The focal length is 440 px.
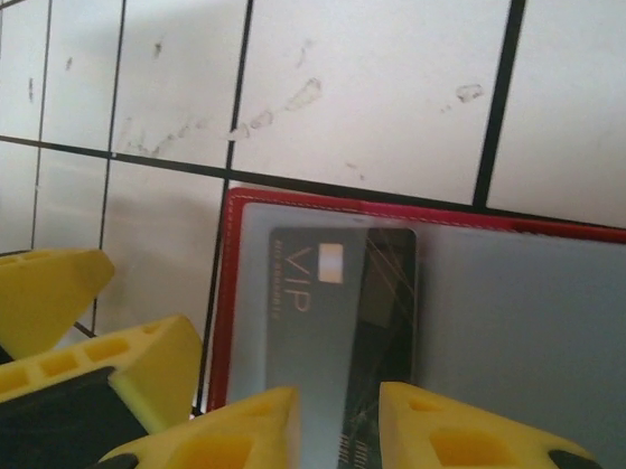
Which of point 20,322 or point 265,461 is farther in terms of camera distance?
point 20,322

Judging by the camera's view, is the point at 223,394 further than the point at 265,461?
Yes

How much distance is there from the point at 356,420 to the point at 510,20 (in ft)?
0.364

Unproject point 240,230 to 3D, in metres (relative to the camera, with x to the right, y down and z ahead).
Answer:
(-0.027, -0.002, 0.167)

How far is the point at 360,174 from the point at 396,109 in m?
0.021

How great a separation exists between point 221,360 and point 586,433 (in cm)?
12.4

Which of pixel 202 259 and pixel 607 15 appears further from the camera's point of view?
pixel 202 259

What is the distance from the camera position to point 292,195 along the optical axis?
0.150 metres

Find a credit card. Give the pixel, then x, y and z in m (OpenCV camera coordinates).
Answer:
(354, 431), at (0.012, 0.056, 0.123)

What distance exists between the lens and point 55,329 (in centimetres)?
20.8

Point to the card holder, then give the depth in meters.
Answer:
(232, 308), 0.169 meters

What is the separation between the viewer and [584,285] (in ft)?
0.301

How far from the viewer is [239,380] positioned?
0.542 ft

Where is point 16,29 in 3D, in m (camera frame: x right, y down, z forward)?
(-0.218, -0.151, 0.334)

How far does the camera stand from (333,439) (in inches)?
5.00

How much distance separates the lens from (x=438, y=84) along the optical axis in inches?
4.62

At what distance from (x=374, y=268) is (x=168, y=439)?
6.8cm

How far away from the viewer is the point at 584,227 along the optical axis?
0.094 m

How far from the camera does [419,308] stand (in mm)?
114
